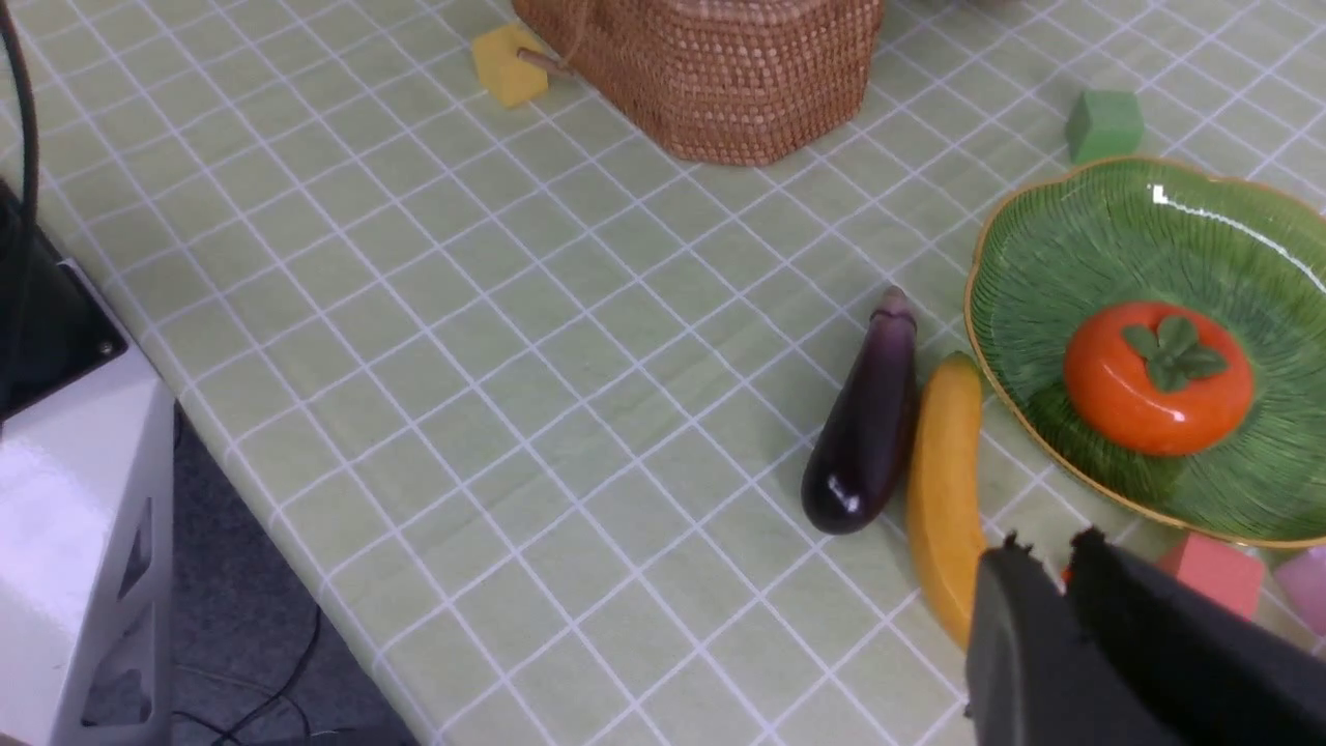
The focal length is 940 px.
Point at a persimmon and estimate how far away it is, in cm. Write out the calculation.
Location: (1157, 369)
Edges: (1136, 451), (1180, 307)
Size in the image = sqrt((1180 - 1136)^2 + (451 - 307)^2) = 151 px
Actual size: about 7.8 cm
Distance = focal length * actual size / size in the image = 940 * 7.8 / 151 = 48.6 cm
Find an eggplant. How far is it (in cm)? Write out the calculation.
Location: (863, 447)
Edges: (836, 399), (913, 433)
Size in the image = sqrt((913 - 836)^2 + (433 - 399)^2) = 84 px
Actual size: about 4.3 cm
Distance = focal length * actual size / size in the image = 940 * 4.3 / 84 = 48.1 cm
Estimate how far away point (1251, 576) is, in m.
0.440
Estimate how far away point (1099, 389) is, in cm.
48.1
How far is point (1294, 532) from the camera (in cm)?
46.8
